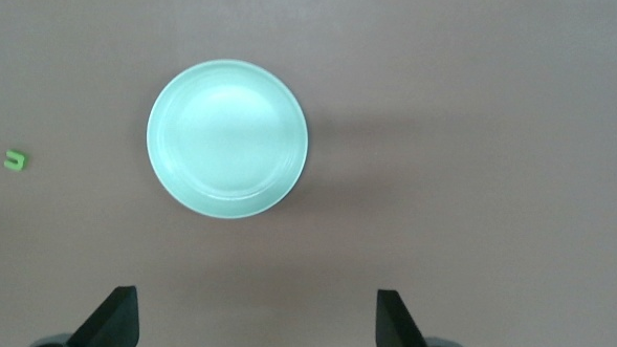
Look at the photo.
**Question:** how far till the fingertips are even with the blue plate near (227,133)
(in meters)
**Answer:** The along-axis distance from the fingertips to the blue plate near (227,133) works out to 0.361 meters.

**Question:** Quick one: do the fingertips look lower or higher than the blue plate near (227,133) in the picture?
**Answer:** The fingertips are lower in the picture.

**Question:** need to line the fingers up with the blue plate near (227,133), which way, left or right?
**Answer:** In this image, the blue plate near (227,133) sits on the gripper's left.

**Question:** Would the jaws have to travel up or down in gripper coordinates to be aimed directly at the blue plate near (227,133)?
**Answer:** To aim directly at the blue plate near (227,133), the end effector must shift, in its own frame, up.

